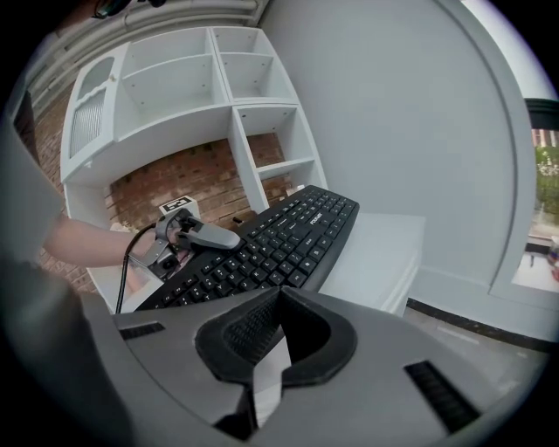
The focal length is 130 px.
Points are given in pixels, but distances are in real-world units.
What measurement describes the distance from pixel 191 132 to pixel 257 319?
645 mm

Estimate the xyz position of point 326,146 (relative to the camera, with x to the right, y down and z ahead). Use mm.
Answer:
(207, -347, 537)

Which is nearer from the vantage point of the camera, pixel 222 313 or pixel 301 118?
pixel 222 313

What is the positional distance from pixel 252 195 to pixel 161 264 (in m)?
0.42

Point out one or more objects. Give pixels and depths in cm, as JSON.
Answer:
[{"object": "keyboard", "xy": [272, 239], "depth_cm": 19.5}]

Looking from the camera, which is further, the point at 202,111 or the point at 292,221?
the point at 202,111

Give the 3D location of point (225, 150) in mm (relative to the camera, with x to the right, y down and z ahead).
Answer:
(-303, -395, 646)

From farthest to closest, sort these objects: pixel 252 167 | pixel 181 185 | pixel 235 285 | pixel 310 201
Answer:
1. pixel 181 185
2. pixel 252 167
3. pixel 310 201
4. pixel 235 285

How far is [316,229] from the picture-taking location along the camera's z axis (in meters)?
0.22

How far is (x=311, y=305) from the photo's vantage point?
0.238 feet

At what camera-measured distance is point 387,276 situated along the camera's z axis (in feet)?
0.61

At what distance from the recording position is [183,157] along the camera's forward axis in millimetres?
556

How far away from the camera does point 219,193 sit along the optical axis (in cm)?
66.1

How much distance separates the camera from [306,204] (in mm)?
269

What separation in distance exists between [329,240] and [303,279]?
7.8 centimetres

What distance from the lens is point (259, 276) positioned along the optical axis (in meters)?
0.15

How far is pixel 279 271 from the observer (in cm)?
16.0

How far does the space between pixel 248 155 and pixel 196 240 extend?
34.0cm
